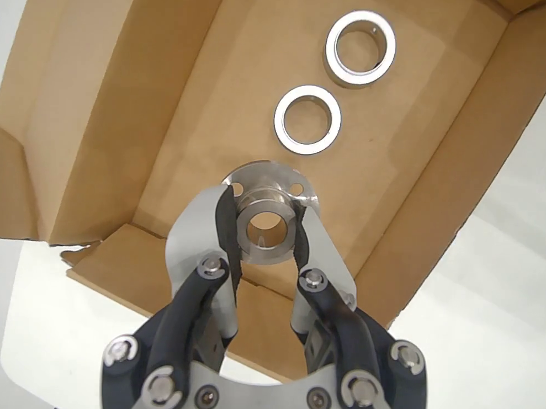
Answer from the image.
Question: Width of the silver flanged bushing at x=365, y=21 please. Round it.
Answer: 5 centimetres

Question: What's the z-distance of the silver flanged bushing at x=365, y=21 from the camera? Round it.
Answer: 18 centimetres

